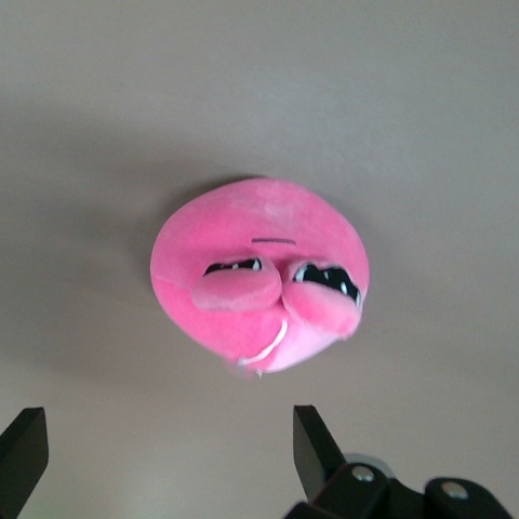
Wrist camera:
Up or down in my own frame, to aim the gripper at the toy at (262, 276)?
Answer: up
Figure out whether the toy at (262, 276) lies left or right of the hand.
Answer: right
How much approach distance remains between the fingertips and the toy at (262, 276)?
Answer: 106 millimetres
